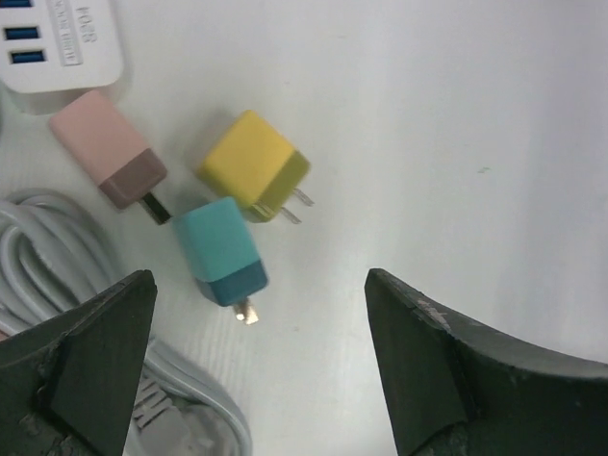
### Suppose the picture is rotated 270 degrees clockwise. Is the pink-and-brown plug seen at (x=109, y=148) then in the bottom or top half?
bottom

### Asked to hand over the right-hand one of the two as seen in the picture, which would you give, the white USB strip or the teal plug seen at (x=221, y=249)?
the teal plug

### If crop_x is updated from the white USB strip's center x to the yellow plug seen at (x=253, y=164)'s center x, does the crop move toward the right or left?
right

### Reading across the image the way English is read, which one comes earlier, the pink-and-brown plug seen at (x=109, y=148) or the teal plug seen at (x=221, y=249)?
the pink-and-brown plug

